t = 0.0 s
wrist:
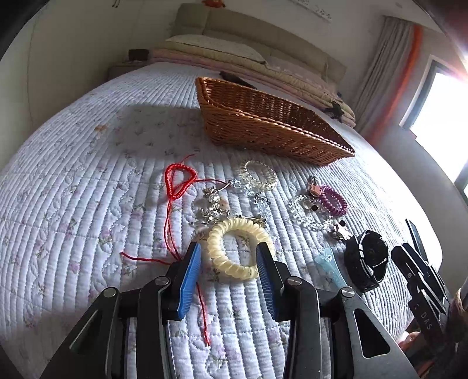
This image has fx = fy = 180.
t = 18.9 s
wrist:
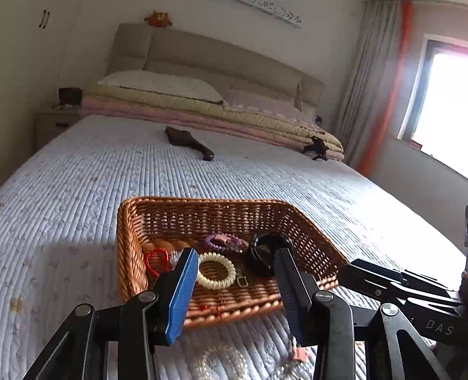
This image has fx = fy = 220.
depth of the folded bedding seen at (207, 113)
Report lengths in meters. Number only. 1.141
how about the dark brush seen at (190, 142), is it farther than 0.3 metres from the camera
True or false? True.
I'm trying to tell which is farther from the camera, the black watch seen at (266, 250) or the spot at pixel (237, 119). spot at pixel (237, 119)
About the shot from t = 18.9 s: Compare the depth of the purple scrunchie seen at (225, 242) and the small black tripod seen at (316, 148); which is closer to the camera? purple scrunchie
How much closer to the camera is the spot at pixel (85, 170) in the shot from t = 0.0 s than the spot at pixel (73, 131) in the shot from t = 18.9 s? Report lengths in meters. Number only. 0.492
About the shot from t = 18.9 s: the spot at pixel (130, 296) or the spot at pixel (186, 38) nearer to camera spot at pixel (130, 296)
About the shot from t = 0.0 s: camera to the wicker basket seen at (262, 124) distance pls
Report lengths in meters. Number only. 0.195
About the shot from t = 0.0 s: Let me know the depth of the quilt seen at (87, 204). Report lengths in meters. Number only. 0.121
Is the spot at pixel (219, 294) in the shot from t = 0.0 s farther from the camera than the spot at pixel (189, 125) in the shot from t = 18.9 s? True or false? False.
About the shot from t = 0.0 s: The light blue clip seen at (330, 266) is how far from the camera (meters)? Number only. 0.146
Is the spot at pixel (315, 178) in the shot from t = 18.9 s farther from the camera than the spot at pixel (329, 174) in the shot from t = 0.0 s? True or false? True.
